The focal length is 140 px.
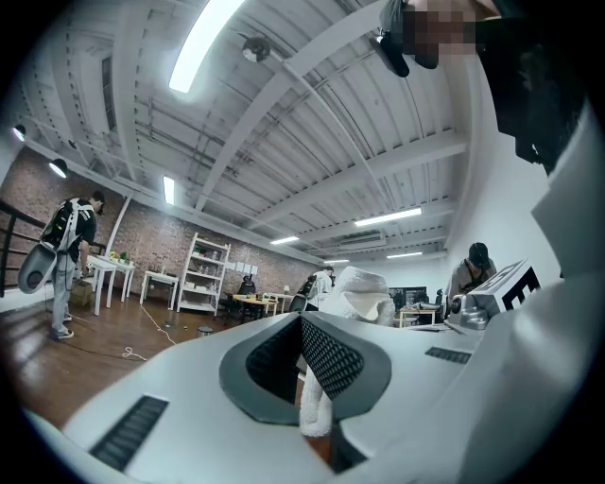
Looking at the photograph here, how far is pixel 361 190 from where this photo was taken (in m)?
2.634

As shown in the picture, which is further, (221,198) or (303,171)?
(221,198)

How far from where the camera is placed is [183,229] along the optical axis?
3.453 metres

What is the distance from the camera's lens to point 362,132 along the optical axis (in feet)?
5.117

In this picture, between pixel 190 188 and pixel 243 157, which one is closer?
pixel 243 157

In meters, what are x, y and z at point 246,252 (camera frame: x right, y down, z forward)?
(-1.905, 0.495, 4.835)

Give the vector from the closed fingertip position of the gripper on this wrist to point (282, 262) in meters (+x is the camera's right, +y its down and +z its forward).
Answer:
(-0.772, 0.933, 5.794)

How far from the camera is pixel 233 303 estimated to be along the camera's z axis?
3.156m

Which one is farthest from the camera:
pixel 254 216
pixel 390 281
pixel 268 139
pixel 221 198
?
pixel 390 281

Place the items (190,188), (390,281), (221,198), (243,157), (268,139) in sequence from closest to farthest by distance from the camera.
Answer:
(268,139)
(243,157)
(190,188)
(221,198)
(390,281)

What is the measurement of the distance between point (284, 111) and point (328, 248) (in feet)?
15.913

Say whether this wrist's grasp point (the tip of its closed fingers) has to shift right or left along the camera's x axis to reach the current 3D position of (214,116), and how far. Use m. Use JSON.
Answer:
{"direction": "left", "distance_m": 1.182}

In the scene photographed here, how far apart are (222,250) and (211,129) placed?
3.334 meters

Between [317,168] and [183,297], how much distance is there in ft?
14.982

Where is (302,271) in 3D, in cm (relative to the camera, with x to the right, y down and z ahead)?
(12.3, 157.5, 670.3)

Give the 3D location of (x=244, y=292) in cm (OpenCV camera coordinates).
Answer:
(-145.6, 140.1, 344.7)

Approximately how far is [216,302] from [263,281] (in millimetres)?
1989

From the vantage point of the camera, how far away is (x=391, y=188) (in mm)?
2418

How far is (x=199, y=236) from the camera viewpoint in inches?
148.68

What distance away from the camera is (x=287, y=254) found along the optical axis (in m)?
5.987

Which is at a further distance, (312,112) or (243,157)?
(243,157)

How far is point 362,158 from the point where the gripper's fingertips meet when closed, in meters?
1.866

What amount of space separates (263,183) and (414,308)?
4.378m

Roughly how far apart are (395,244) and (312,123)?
14.964 feet

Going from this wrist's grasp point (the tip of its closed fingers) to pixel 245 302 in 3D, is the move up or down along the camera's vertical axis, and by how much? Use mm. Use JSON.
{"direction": "down", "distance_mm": 1452}

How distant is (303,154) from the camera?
6.655ft

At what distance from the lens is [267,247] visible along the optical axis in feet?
17.821
